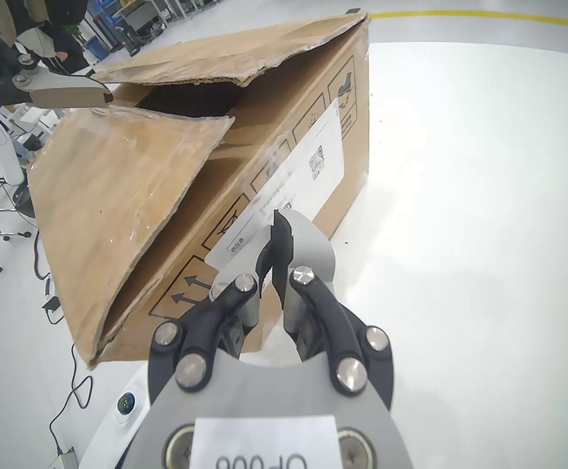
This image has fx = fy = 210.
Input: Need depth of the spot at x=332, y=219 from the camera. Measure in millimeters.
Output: 210
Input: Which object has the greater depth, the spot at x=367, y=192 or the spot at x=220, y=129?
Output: spot at x=367, y=192
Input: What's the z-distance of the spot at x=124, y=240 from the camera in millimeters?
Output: 95
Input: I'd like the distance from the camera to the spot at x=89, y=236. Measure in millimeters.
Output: 111
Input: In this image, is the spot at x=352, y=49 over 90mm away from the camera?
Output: Yes.
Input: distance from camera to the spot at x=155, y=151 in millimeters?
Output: 112
